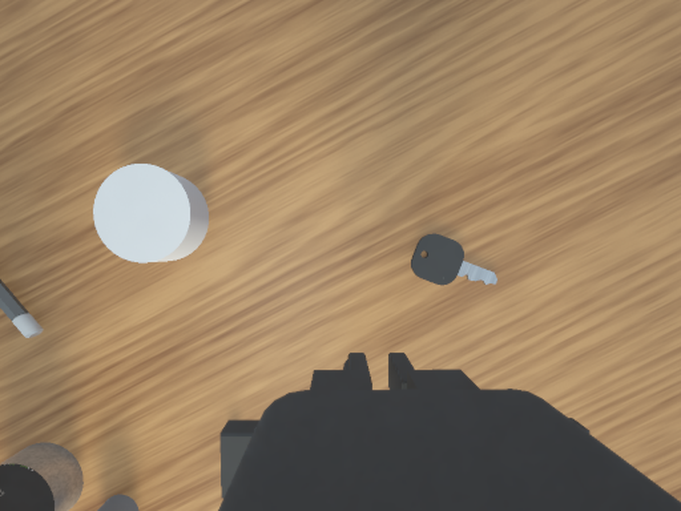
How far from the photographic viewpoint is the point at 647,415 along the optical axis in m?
0.143

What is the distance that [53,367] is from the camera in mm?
150

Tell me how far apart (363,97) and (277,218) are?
83 millimetres

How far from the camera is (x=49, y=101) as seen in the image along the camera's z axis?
0.146 meters

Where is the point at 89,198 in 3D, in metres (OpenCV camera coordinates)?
(-0.144, -0.032, 0.147)

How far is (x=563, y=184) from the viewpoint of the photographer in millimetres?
141

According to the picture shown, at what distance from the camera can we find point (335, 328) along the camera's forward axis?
0.478 feet

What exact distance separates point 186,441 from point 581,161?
10.78 inches

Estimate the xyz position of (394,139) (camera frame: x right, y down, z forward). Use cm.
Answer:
(3.0, -6.5, 14.2)

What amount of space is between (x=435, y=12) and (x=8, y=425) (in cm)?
34.1

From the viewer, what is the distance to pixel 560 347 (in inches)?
5.65

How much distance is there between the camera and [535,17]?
13.9cm

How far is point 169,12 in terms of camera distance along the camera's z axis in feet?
0.470

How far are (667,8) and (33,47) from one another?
350 mm
